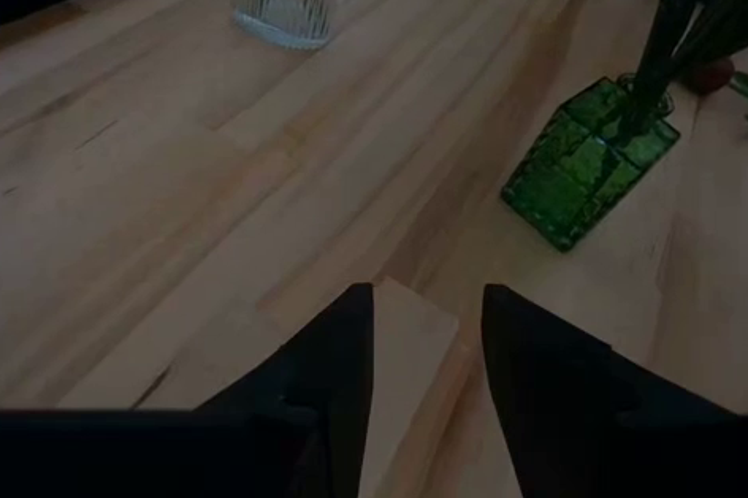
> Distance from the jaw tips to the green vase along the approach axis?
Roughly 15.9cm
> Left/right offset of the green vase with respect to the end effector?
Right 8.9cm
